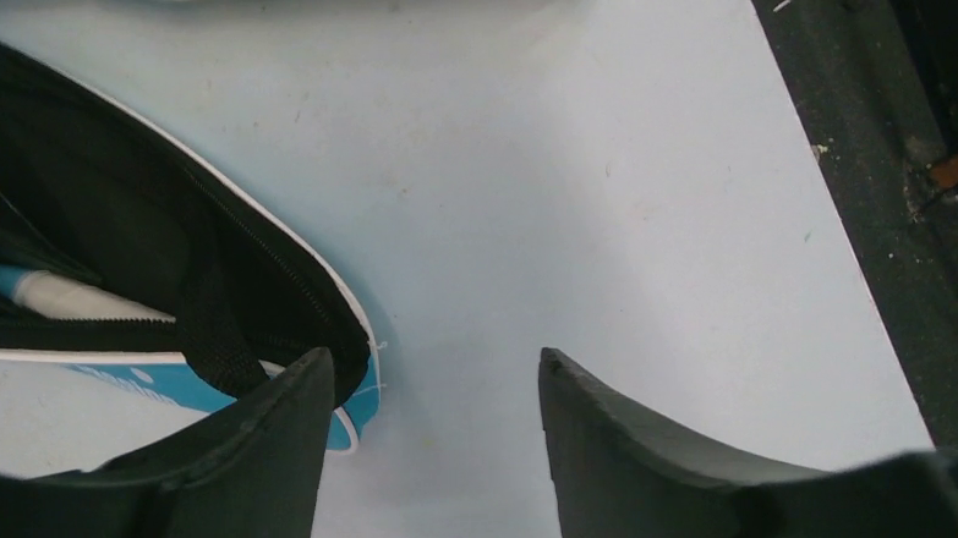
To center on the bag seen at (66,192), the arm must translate left.
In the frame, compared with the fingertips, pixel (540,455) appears lower.
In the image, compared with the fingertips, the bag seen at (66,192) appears higher.
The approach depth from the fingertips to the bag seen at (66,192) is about 0.11m.
